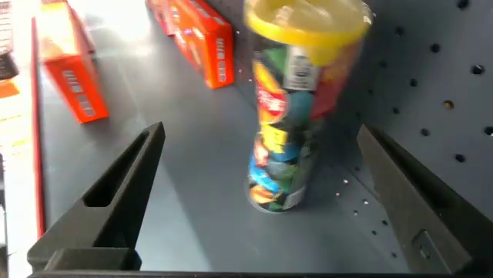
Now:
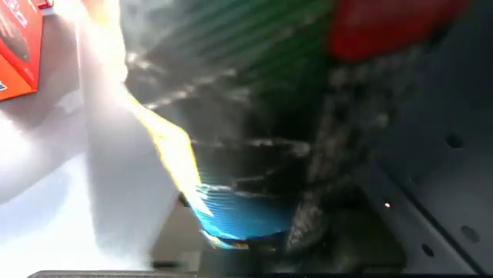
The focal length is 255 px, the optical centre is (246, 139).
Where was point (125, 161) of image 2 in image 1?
[185, 158]
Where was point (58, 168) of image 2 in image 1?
hidden
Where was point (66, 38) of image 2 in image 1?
[116, 77]
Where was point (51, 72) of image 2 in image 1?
[114, 103]
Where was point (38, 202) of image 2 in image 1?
hidden
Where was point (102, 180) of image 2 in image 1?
[173, 169]
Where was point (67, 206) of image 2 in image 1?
[156, 184]
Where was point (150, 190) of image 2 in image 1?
[205, 173]
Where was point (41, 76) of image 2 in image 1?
[108, 105]
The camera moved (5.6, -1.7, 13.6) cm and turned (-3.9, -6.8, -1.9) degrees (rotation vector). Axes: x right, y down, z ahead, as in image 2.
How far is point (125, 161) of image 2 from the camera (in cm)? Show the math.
In image 1: (185, 158)
Lens distortion: small
Corrected for the turn = (185, 158) rotated by (3.9, 6.8, 1.9) degrees = (216, 139)
Disparity in x = 216 - 125 = 91 px
Pixels from centre = 216 - 246 = -30 px
Depth = (focal length × move right - pixels from centre × move ahead) / disparity = (255 × 5.6 - (-30) × 13.6) / 91 = (1428 - (-408)) / 91 = 1836 / 91 = 20.2 cm
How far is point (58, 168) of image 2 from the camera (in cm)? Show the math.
In image 1: hidden, so can't triangulate
Depth by eye ≈ 19.9 cm
